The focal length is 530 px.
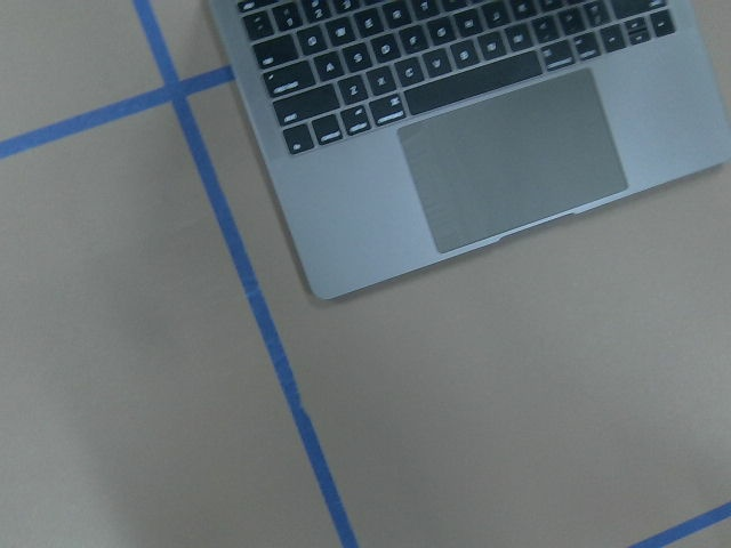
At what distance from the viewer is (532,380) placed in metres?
0.355

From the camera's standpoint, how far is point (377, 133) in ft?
1.106

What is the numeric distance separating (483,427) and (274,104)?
0.249 m

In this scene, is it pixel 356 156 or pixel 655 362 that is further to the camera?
pixel 655 362

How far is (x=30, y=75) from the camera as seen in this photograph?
0.323 meters

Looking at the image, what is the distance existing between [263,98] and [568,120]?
0.649 ft

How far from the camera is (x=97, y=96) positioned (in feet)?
1.071

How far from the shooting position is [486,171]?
34.5cm

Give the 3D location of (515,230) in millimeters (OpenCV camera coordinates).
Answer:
(99, -30, 348)

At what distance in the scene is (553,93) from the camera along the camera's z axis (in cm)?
34.7

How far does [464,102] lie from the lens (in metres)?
0.343

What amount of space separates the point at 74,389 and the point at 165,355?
0.058m

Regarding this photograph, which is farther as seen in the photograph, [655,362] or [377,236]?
[655,362]

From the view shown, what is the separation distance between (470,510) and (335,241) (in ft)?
0.656

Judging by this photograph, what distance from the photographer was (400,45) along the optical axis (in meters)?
0.338

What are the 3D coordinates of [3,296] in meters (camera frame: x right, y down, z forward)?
(-0.221, 0.012, 0.324)

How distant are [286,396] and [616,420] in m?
0.224

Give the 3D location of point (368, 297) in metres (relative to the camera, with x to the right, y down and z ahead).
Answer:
(0.002, 0.014, 0.344)

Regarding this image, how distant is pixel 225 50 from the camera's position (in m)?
0.332

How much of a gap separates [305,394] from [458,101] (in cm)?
21.3
